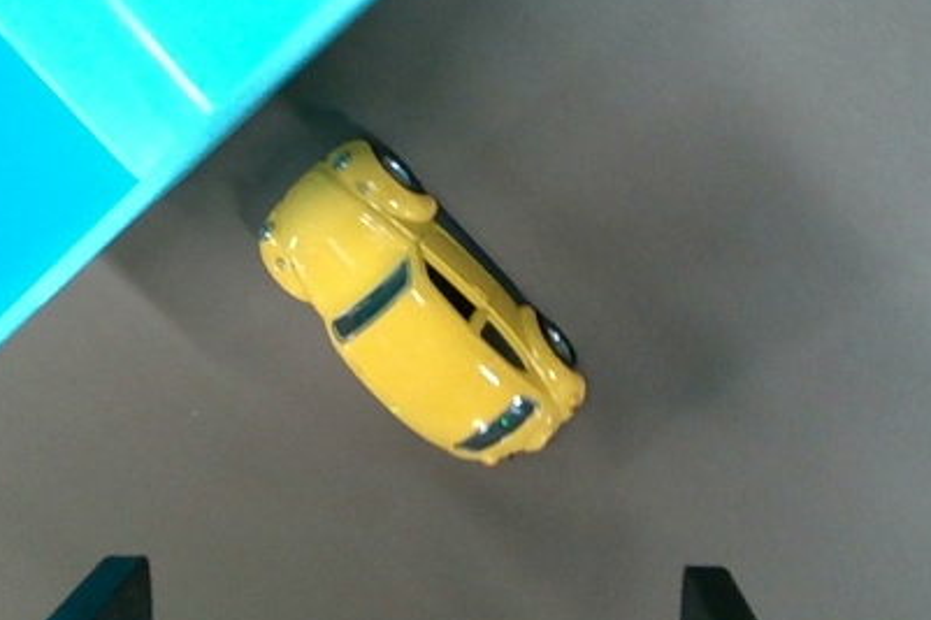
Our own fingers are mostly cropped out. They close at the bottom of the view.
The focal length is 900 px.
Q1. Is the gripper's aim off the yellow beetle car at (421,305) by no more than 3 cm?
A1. No.

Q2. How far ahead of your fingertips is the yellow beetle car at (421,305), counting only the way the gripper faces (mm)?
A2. The fingertips would draw level with the yellow beetle car at (421,305) after a forward move of 84 mm.

